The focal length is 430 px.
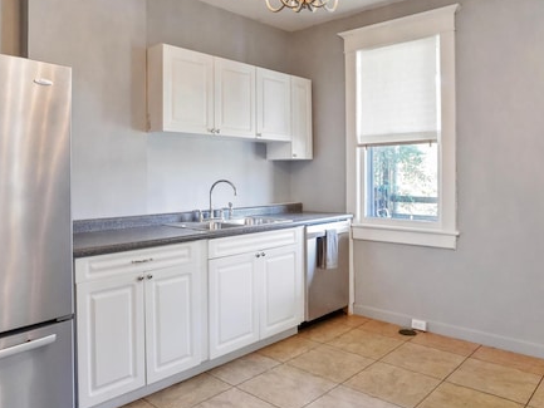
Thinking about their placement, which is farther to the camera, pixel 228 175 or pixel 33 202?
pixel 228 175

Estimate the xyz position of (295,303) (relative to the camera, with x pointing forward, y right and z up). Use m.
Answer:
(3.50, 0.19, -0.80)

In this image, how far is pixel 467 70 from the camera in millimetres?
3273

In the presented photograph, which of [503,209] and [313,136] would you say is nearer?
[503,209]

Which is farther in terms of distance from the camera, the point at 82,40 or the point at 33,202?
the point at 82,40

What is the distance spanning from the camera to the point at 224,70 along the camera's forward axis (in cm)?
337

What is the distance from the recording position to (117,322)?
2366mm

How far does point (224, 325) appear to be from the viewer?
2950 millimetres

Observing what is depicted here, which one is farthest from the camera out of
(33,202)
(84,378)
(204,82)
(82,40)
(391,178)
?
(391,178)

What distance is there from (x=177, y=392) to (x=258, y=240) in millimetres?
1115

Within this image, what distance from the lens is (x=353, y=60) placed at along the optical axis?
390 cm

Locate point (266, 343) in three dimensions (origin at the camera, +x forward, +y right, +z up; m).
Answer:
(3.33, -0.04, -1.06)

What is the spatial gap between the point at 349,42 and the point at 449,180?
1.57 metres

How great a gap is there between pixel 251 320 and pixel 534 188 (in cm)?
224

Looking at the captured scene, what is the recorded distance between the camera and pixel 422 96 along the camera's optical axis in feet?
11.6

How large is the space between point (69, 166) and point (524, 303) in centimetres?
315

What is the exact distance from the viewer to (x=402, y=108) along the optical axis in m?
3.65

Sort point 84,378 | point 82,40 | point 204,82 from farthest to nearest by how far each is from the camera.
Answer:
point 204,82
point 82,40
point 84,378

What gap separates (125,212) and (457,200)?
2.54m

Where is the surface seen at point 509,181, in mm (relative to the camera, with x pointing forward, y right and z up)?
(3147, 1753, 170)

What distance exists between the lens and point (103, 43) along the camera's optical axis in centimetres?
284

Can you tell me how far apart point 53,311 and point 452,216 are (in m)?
2.85

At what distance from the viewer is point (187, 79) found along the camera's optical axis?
10.2ft
